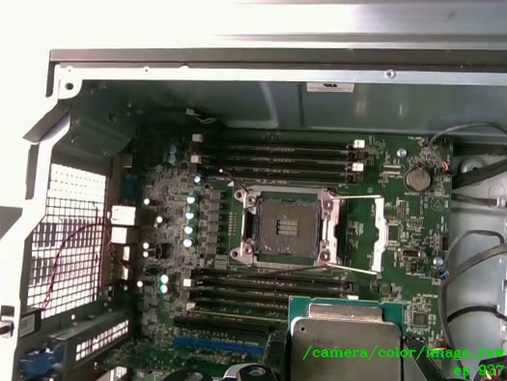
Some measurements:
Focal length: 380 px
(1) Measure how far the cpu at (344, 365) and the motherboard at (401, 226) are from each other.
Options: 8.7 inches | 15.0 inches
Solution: 8.7 inches
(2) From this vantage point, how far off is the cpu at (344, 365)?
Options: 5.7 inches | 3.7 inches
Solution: 5.7 inches
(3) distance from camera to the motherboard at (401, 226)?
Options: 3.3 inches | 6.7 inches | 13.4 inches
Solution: 13.4 inches
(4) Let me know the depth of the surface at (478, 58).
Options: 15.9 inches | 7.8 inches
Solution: 7.8 inches
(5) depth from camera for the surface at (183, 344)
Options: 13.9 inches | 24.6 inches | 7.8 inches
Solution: 13.9 inches
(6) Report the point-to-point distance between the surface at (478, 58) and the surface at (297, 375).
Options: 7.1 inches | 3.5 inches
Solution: 7.1 inches
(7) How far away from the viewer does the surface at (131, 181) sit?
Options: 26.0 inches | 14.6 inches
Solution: 14.6 inches
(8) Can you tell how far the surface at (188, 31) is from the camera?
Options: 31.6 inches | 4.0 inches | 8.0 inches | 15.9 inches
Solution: 15.9 inches
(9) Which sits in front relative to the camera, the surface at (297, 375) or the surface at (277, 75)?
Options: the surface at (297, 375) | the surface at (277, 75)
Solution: the surface at (297, 375)
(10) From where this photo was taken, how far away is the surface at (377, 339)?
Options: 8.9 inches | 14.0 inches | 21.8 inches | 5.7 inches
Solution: 5.7 inches
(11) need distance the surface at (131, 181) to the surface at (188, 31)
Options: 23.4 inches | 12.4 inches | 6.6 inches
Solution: 6.6 inches
